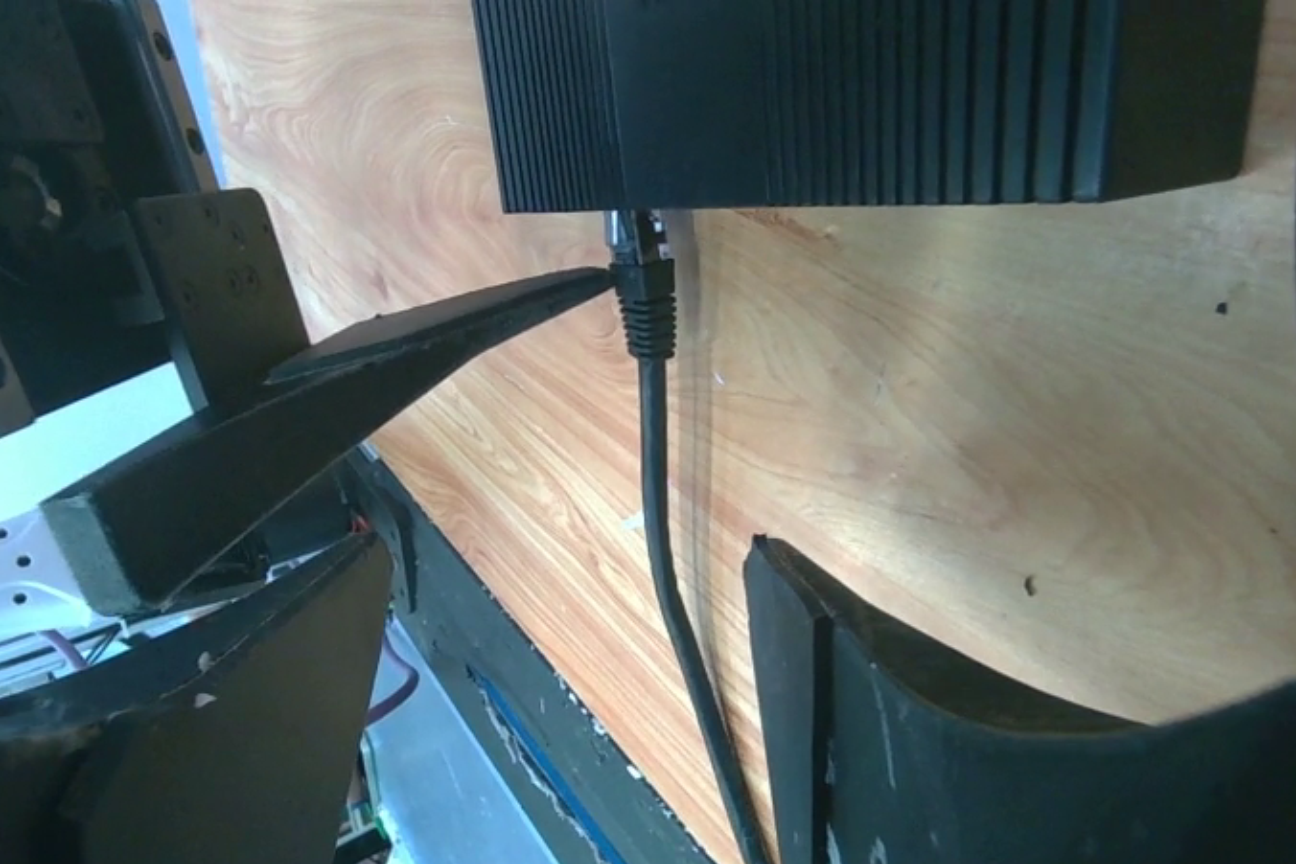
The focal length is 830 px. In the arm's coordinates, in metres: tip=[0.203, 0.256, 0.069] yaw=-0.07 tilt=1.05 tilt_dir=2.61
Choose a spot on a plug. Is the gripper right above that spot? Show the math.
Plug: pixel (641, 286)
Spot straight below the gripper: (790, 470)
Error right in the picture ≈ -0.030 m
Error up in the picture ≈ 0.036 m
Picture right, in the arm's axes = (cos(yaw), sin(yaw)) = (cos(-0.07), sin(-0.07)) = (0.998, -0.070)
Picture up, in the arm's axes = (-sin(yaw), cos(yaw)) = (0.070, 0.998)
Move = error right × picture right + error up × picture up = -0.030 × (0.998, -0.070) + 0.036 × (0.070, 0.998) = (-0.027, 0.038) m
Target = tip + move = (0.203, 0.256) + (-0.027, 0.038) = (0.176, 0.294) m
Length of the move = √((-0.027)² + 0.038²) = 0.047 m
Lined up (within 0.02 m)? 0.047 ≥ 0.02, so no
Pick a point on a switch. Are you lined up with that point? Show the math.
Switch: pixel (859, 94)
Spot straight below the gripper: (790, 470)
Error right in the picture ≈ 0.032 m
Error up in the picture ≈ 0.076 m
Picture right, in the arm's axes = (cos(yaw), sin(yaw)) = (cos(-0.07), sin(-0.07)) = (0.998, -0.070)
Picture up, in the arm's axes = (-sin(yaw), cos(yaw)) = (0.070, 0.998)
Move = error right × picture right + error up × picture up = 0.032 × (0.998, -0.070) + 0.076 × (0.070, 0.998) = (0.037, 0.074) m
Target = tip + move = (0.203, 0.256) + (0.037, 0.074) = (0.240, 0.330) m
Length of the move = √(0.037² + 0.074²) = 0.083 m
Lined up (within 0.02 m)? 0.083 ≥ 0.02, so no
